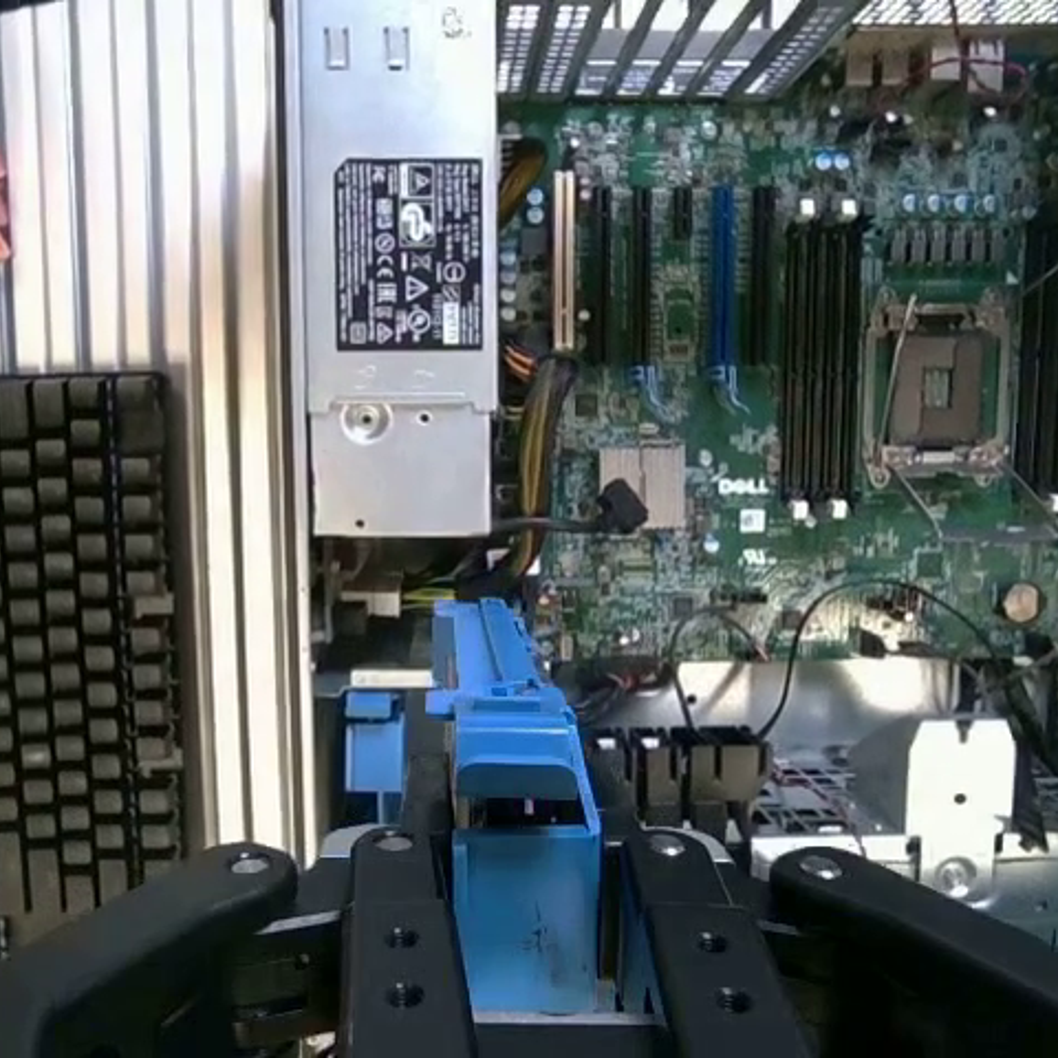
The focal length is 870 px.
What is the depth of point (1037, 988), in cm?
7.9
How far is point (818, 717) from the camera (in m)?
0.48
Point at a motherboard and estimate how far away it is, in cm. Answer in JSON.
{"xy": [796, 331], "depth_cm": 44.6}
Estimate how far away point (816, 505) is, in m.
0.44
